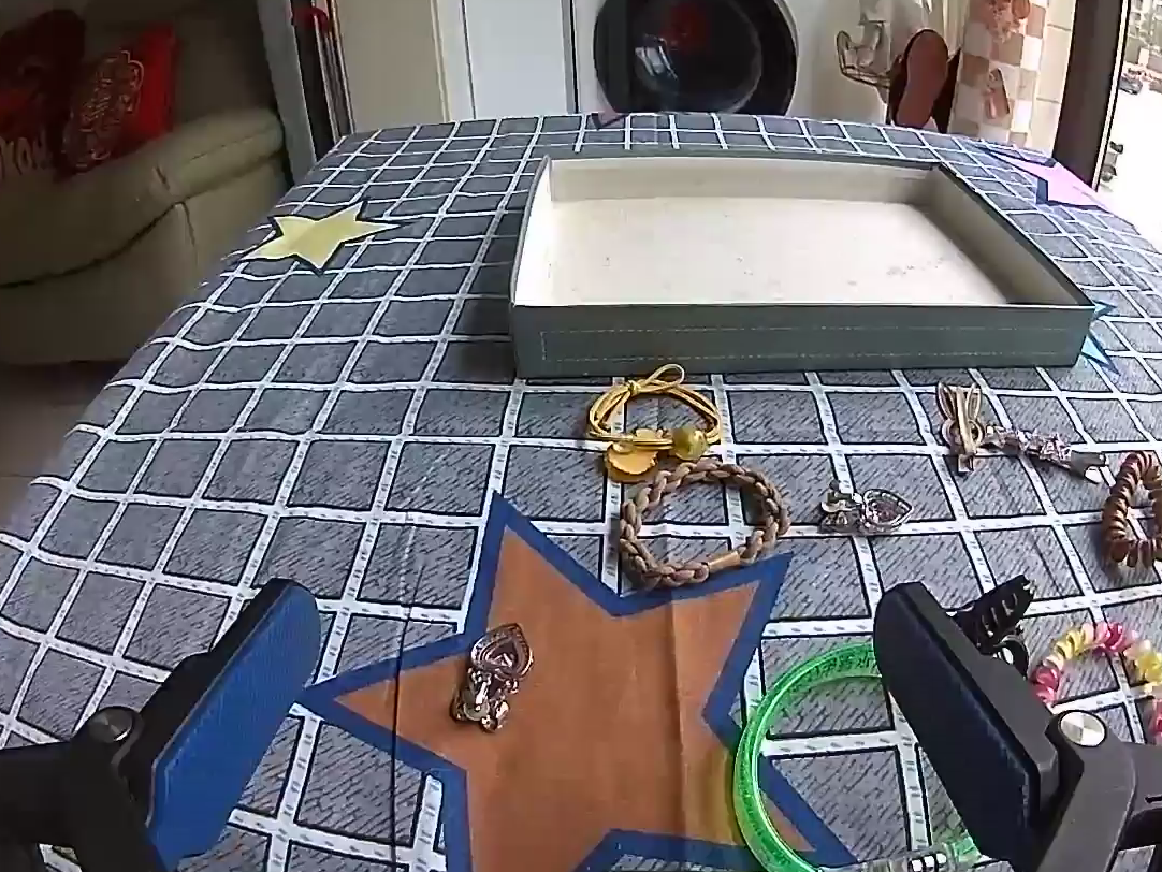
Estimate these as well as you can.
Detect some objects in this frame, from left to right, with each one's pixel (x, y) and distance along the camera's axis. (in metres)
- red cushion: [122, 101], 1.225 m
- silver pendant: [502, 657], 0.180 m
- yellow cord bracelet: [629, 458], 0.243 m
- gray shallow box: [702, 261], 0.365 m
- brown braided bracelet: [774, 522], 0.213 m
- silver pendant: [875, 511], 0.216 m

